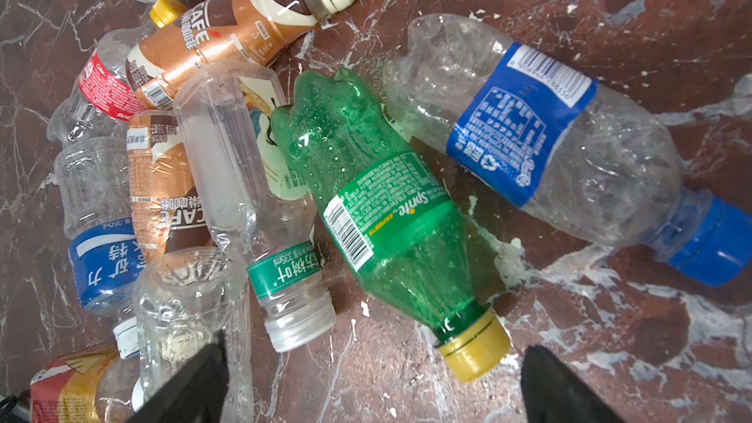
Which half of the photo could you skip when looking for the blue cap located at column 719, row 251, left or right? Left.
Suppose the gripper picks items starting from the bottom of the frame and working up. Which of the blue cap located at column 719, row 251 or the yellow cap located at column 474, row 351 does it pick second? The blue cap.
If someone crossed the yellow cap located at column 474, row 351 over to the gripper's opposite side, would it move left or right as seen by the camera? Left.
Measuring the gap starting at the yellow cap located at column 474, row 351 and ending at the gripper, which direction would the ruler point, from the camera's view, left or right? Left.
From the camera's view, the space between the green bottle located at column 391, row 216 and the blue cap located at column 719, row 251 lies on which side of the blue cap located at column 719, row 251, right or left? Left.
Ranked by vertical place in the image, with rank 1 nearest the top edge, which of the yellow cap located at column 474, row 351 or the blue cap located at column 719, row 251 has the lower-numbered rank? The blue cap.
